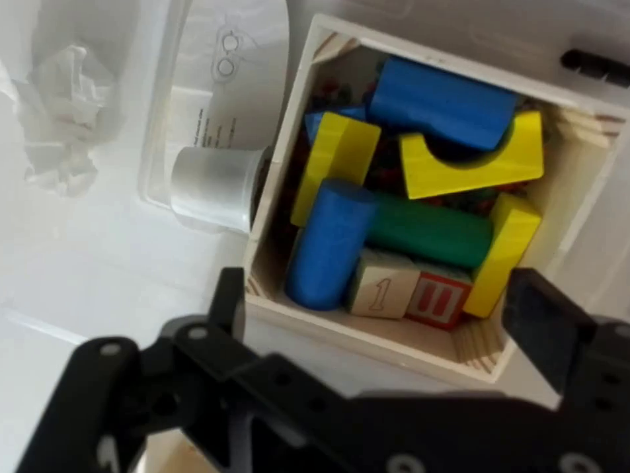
- In this photo, which way must the white cup travel vertically to reach the small wooden box seen at [367, 344]: up or down?
A: down
B: up
- A
- Is the 7cm finger gap too small to fit the blue cylinder seen at [331, 247]?
A: No
B: Yes
- A
- in this photo, which way does the curved blue block seen at [443, 102] have to slide to end up at the white cup: right or left?
A: left
B: right
- A
- Picture-wise, does getting the curved blue block seen at [443, 102] to the white cup require moving it down or up?
A: down
B: up
- A
- Which is it in the photo: is the curved blue block seen at [443, 102] to the left or to the right of the blue cylinder seen at [331, 247]?
A: right
B: left
- A
- Relative to the small wooden box seen at [367, 344], is the green cylinder seen at [430, 232] up or down in the image?
A: up
B: down
- A
- The white cup is where the green cylinder seen at [430, 232] has to end up. Which way does it move, left or right?
A: left
B: right
- A
